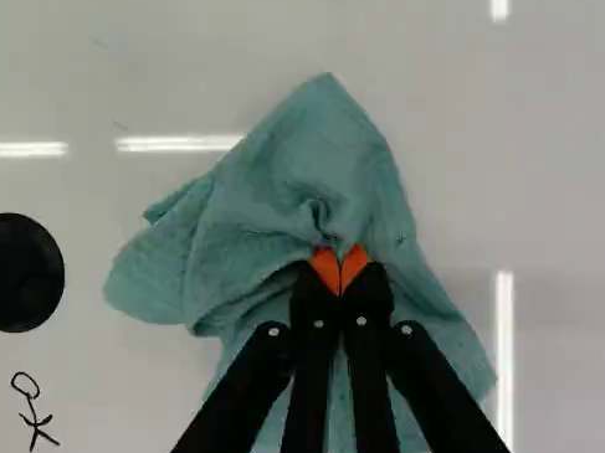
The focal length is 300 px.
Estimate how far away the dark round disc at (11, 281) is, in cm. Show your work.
Real size: about 9.1 cm
Endpoints: (11, 212), (11, 331)
Size in the image = 331 - 212 = 119 px
Depth = focal length * real size / size in the image = 300 * 9.1 / 119 = 22.9 cm
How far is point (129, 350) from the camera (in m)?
0.219
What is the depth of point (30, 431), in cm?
22.1
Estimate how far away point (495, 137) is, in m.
0.210
